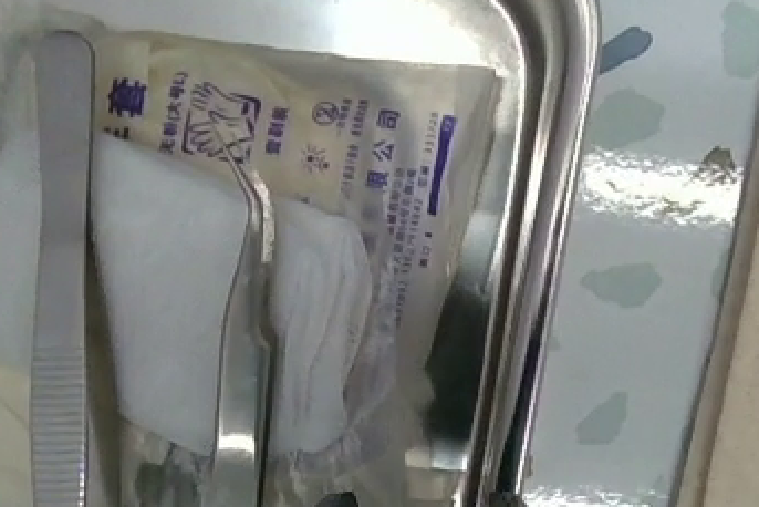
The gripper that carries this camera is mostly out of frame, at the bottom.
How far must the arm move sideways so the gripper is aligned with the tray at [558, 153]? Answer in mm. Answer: right 23 millimeters
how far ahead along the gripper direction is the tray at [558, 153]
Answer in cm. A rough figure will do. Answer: approx. 4 centimeters
